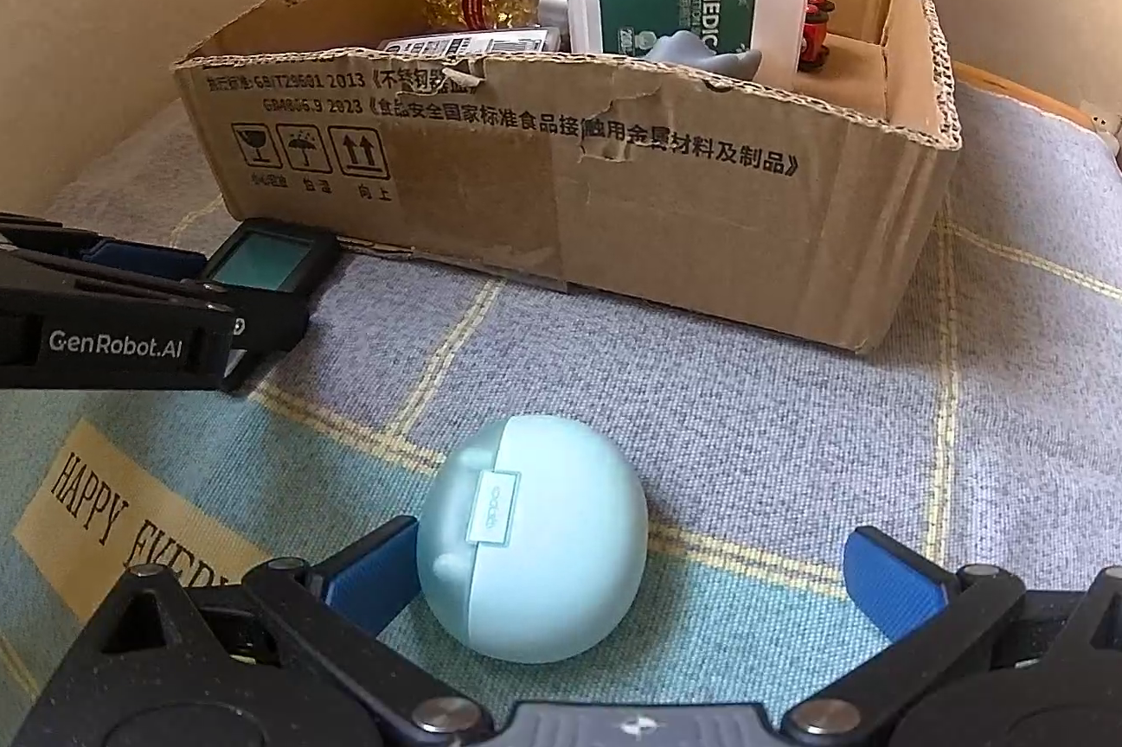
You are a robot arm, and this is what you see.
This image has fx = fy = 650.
Quick check: width of the round mint-green case located at column 531, row 539? (in inches)
2.0 inches
Could you tell me how far apart the box located at column 574, row 194 and the round mint-green case located at column 531, row 539 really are? (in inches)
3.5 inches
Between the round mint-green case located at column 531, row 539 and the box located at column 574, row 194, which is further from where the shot was taken?
the box
